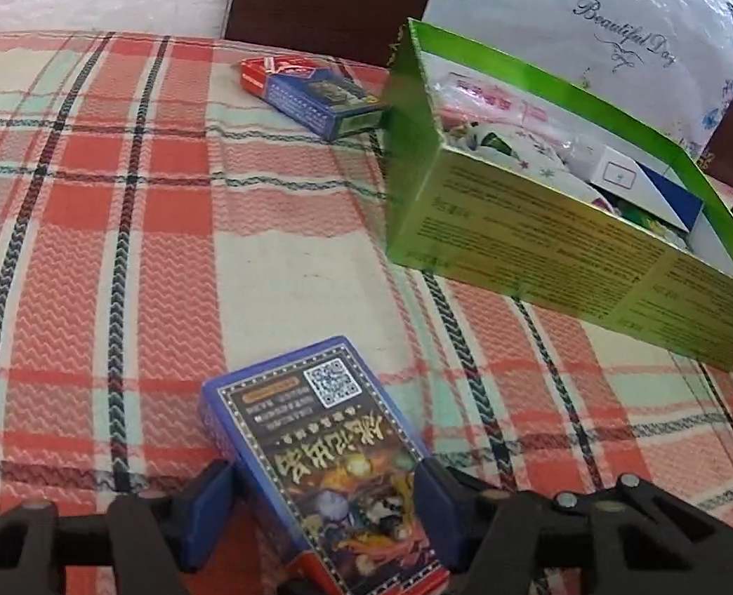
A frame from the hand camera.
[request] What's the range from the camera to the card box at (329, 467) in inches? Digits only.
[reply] 5.8
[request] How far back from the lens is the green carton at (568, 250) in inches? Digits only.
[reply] 9.7
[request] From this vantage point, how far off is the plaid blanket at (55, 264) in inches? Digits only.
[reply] 7.5
